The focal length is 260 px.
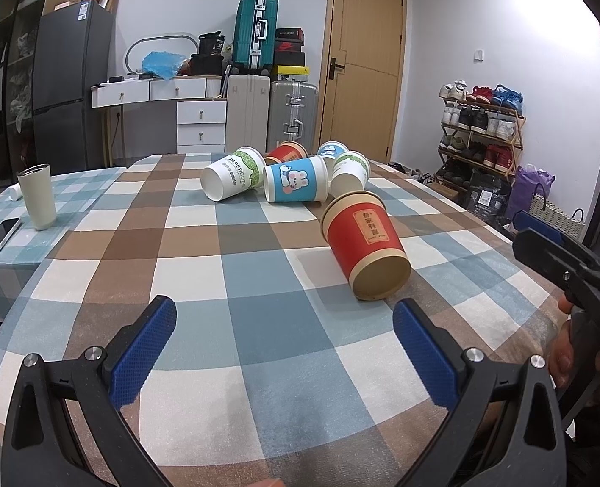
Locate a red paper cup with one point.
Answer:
(365,244)

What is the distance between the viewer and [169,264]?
23.5 cm

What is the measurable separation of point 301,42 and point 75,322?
221.3 centimetres

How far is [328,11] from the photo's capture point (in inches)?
69.56

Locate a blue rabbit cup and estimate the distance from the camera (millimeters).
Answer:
(296, 179), 359 millimeters

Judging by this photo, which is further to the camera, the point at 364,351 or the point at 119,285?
the point at 119,285

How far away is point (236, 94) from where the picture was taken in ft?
5.081

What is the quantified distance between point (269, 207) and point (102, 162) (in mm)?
2166

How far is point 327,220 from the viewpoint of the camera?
0.255 meters

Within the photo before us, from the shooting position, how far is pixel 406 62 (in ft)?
7.487

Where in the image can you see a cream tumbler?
(37, 195)

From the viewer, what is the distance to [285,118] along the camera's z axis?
5.661 feet

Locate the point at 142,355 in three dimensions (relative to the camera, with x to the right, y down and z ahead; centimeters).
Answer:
(-5.5, 4.1, 7.3)

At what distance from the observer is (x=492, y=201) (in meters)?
1.291

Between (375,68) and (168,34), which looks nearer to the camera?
(168,34)

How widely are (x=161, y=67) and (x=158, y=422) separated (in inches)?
77.90

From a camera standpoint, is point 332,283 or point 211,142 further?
point 211,142

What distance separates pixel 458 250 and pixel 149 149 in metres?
2.347

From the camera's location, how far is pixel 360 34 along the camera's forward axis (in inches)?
78.55

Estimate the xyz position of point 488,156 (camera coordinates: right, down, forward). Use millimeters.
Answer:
(1333, -573, 1389)

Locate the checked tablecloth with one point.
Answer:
(206, 261)
